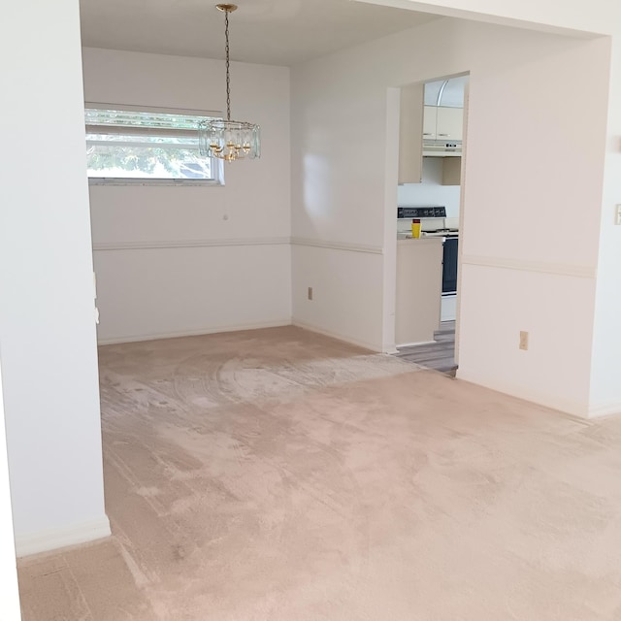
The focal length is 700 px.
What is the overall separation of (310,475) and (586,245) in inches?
78.3

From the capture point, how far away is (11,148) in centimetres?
229

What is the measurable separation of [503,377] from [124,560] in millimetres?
2767

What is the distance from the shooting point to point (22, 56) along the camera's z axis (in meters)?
2.27

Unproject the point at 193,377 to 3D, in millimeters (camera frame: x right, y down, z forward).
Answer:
(-812, 469, 4867)

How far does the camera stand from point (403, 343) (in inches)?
229

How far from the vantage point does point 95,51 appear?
5.59 meters

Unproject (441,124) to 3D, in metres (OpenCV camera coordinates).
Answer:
(1.27, -1.80, 6.79)

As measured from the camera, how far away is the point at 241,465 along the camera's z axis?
330cm

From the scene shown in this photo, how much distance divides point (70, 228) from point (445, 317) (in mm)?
4871

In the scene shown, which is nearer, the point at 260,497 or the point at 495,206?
the point at 260,497

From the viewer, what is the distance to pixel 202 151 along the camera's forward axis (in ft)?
16.0

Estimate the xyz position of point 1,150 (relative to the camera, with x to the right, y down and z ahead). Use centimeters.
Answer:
(-101, -52, 228)

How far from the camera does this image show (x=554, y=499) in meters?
2.92

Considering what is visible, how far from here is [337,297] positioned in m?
6.11

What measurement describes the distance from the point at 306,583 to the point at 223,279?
4.38m

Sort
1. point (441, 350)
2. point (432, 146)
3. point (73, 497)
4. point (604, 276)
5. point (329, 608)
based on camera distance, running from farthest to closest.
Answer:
point (432, 146) → point (441, 350) → point (604, 276) → point (73, 497) → point (329, 608)

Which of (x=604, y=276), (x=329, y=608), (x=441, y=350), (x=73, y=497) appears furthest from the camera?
(x=441, y=350)

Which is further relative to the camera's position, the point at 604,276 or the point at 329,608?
the point at 604,276

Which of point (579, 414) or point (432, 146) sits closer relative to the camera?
point (579, 414)

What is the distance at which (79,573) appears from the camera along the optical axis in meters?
2.38

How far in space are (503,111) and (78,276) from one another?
115 inches

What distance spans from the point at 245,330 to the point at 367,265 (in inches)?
58.6
